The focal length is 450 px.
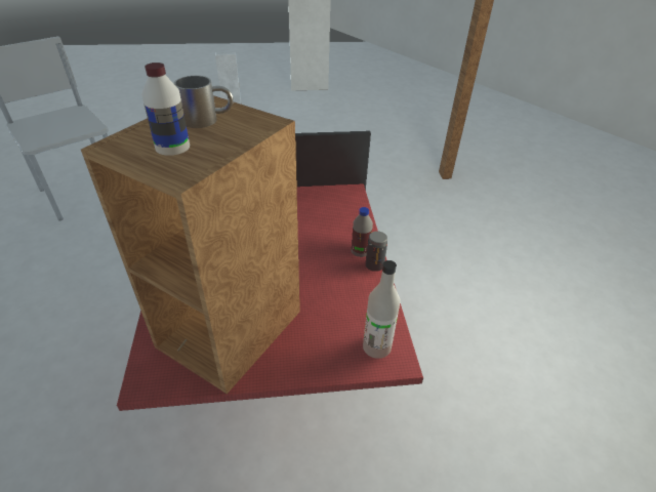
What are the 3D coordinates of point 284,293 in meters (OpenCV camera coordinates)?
(-0.112, 0.122, 1.166)

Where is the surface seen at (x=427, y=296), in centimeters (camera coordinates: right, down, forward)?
(49.8, 25.3, 226.1)

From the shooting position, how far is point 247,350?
1.104 meters

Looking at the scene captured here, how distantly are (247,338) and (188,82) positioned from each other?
1.905ft

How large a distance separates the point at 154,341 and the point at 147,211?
37.8cm

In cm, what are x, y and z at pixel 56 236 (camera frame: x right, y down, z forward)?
(-151.6, -5.4, 253.9)

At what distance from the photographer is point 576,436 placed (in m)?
1.735

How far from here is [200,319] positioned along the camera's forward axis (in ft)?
4.098

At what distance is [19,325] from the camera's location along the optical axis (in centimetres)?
206.8

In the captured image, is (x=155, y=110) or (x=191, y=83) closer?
(x=155, y=110)

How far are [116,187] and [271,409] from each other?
3.918 ft

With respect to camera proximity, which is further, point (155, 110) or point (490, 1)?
point (490, 1)

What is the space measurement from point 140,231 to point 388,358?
682mm

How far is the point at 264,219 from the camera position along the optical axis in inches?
37.52

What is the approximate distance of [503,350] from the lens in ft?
6.655

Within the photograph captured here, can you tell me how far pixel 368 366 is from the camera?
1.165 metres

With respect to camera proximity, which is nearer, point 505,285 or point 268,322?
point 268,322

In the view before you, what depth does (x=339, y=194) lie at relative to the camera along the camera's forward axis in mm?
1743

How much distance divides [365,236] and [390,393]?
30.64 inches

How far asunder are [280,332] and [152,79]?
0.729 meters

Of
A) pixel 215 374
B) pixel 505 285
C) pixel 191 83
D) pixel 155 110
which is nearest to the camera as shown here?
pixel 155 110

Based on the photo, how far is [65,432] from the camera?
5.577 ft

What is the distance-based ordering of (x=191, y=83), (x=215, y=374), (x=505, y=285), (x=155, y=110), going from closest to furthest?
1. (x=155, y=110)
2. (x=191, y=83)
3. (x=215, y=374)
4. (x=505, y=285)
